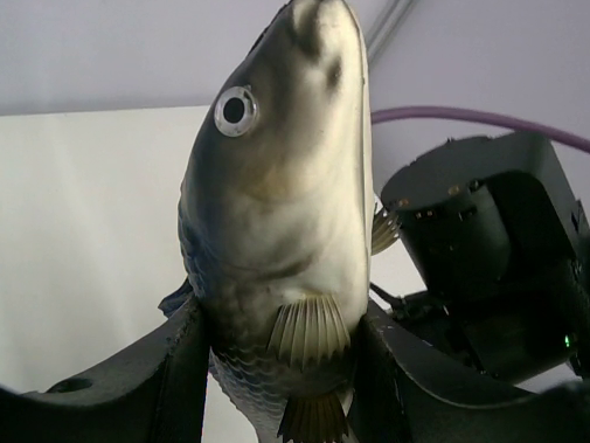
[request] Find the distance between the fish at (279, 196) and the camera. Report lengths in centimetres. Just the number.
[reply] 9.9
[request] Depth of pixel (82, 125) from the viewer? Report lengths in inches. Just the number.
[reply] 25.9
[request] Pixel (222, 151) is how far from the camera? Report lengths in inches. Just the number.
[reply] 4.0
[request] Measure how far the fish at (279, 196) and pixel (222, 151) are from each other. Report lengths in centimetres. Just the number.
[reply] 1.7
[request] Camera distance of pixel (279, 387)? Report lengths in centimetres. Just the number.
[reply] 7.6
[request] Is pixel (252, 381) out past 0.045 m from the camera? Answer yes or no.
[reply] Yes
